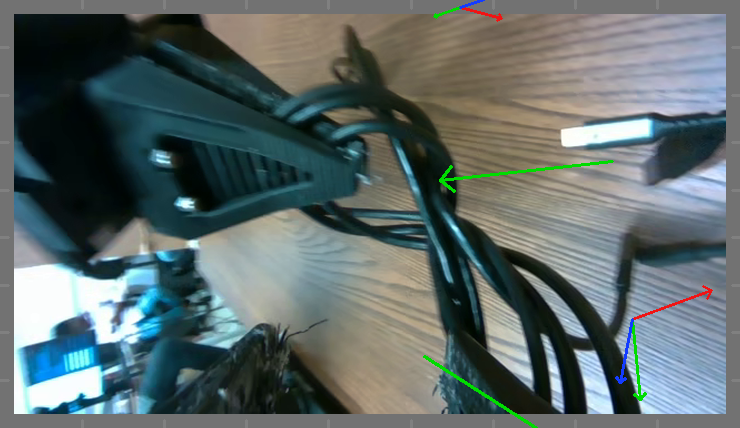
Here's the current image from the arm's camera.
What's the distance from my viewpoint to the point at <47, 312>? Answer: 293.4 cm
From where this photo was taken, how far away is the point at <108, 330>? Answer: 302.6 cm
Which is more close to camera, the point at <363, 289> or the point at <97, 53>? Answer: the point at <97, 53>
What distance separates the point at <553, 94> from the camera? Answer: 22.4 cm
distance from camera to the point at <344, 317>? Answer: 41.9 cm
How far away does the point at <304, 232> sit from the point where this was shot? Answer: 47.3 cm
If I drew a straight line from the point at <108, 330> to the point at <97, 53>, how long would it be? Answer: 374.8 cm
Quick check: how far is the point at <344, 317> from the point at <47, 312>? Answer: 367.9 cm
